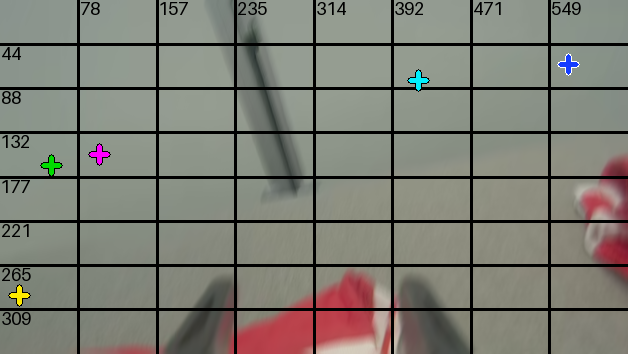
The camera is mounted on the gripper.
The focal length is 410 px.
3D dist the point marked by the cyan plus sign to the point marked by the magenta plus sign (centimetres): 58.7
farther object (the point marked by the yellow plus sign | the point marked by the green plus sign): point marked by the green plus sign
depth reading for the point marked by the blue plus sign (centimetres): 65.9
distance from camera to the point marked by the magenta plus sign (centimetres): 78.3
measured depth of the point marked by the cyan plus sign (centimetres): 68.6
